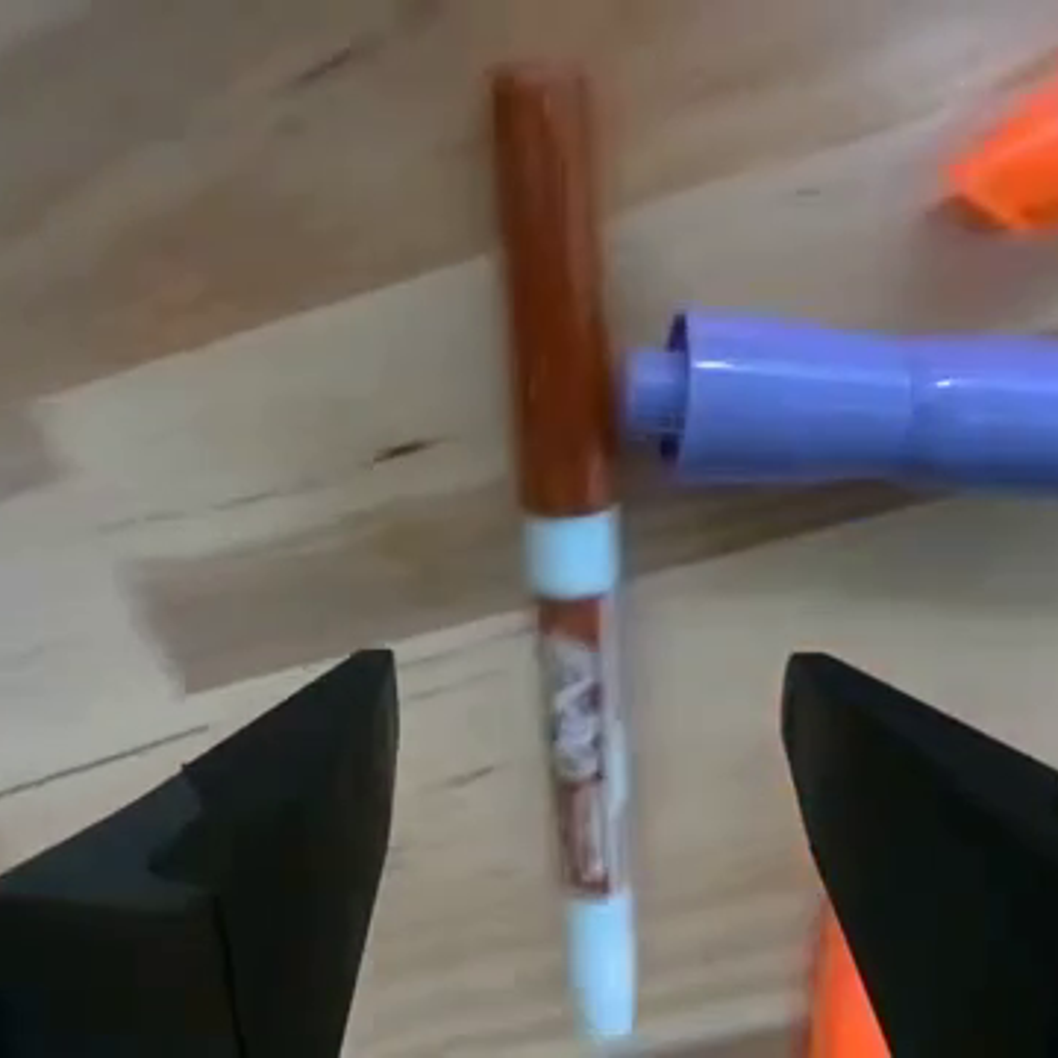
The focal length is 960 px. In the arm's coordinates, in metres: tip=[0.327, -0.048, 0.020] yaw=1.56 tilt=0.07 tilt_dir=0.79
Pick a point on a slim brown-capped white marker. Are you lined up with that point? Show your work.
Slim brown-capped white marker: pixel (562, 677)
Where the gripper would land: (596, 652)
Offset right in the image ≈ -0.004 m
Offset up in the image ≈ -0.004 m
Image right, in the arm's axes = (cos(yaw), sin(yaw)) = (cos(1.56), sin(1.56)) = (0.011, 1.000)
Image up, in the arm's axes = (-sin(yaw), cos(yaw)) = (-1.000, 0.011)
Move = offset right × image right + offset up × image up = -0.004 × (0.011, 1.000) + (-0.004) × (-1.000, 0.011) = (0.004, -0.004) m
Target = tip + move = (0.327, -0.048) + (0.004, -0.004) = (0.331, -0.052) m
Length of the move = √(0.004² + (-0.004)²) = 0.006 m
Lined up (within 0.02 m)? 0.006 < 0.02, so yes
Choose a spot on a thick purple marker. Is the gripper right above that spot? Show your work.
Thick purple marker: pixel (1044, 421)
Where the gripper would land: (596, 652)
Offset right in the image ≈ 0.046 m
Offset up in the image ≈ 0.031 m
Image right, in the arm's axes = (cos(yaw), sin(yaw)) = (cos(1.56), sin(1.56)) = (0.011, 1.000)
Image up, in the arm's axes = (-sin(yaw), cos(yaw)) = (-1.000, 0.011)
Move = offset right × image right + offset up × image up = 0.046 × (0.011, 1.000) + 0.031 × (-1.000, 0.011) = (-0.030, 0.046) m
Target = tip + move = (0.327, -0.048) + (-0.030, 0.046) = (0.297, -0.002) m
Length of the move = √((-0.030)² + 0.046²) = 0.055 m
Lined up (within 0.02 m)? 0.055 ≥ 0.02, so no
